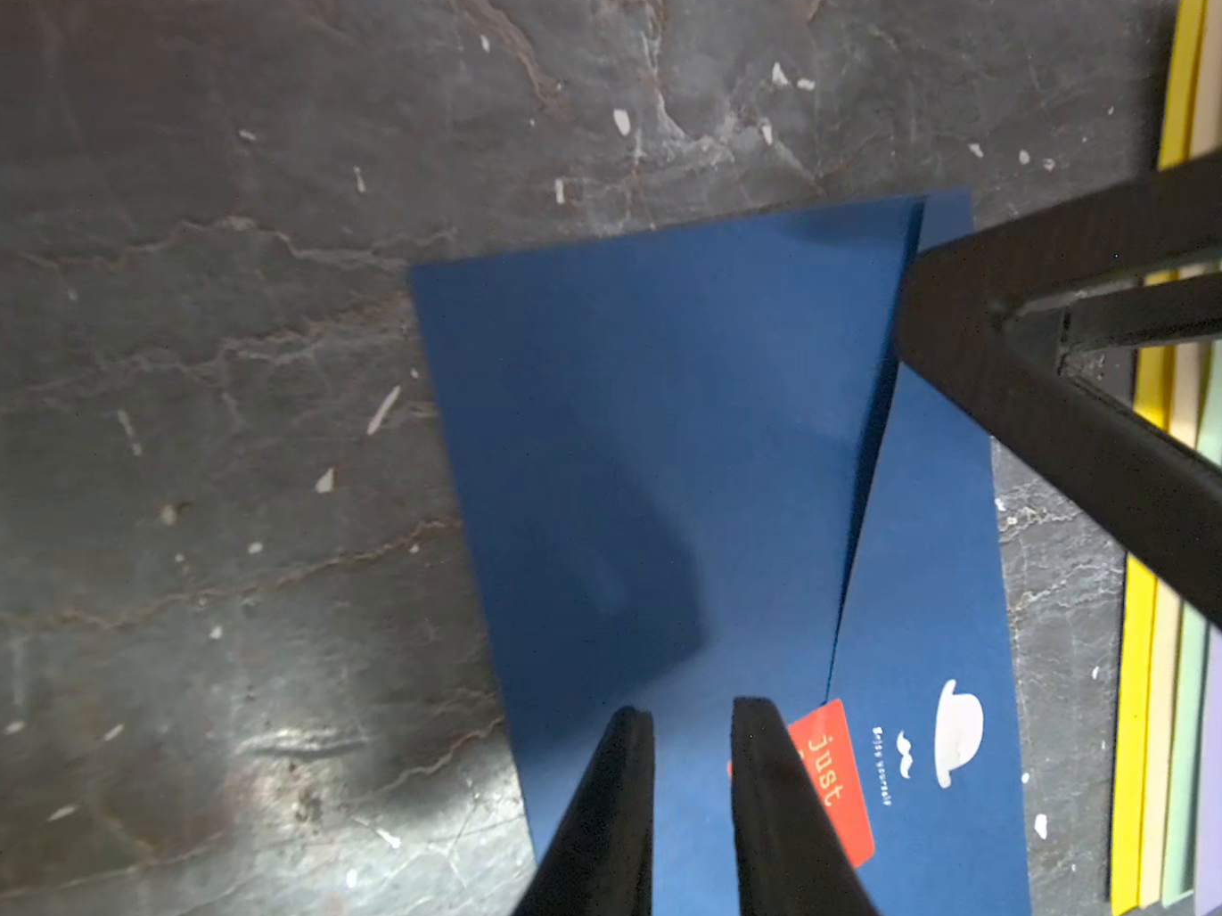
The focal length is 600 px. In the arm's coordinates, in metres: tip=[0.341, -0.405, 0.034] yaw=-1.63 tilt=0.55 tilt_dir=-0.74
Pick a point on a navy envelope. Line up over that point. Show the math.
Navy envelope: pixel (656, 374)
Spot straight below the gripper: (663, 693)
Offset right in the image ≈ -0.001 m
Offset up in the image ≈ 0.054 m
Image right, in the arm's axes = (cos(yaw), sin(yaw)) = (cos(-1.63), sin(-1.63)) = (-0.059, -0.998)
Image up, in the arm's axes = (-sin(yaw), cos(yaw)) = (0.998, -0.059)
Move = offset right × image right + offset up × image up = -0.001 × (-0.059, -0.998) + 0.054 × (0.998, -0.059) = (0.054, -0.002) m
New position = tip + move = (0.341, -0.405) + (0.054, -0.002) = (0.395, -0.407) m
Length of the move = √(0.054² + (-0.002)²) = 0.054 m
Lined up before the move (within 0.02 m)? 0.054 ≥ 0.02, so no
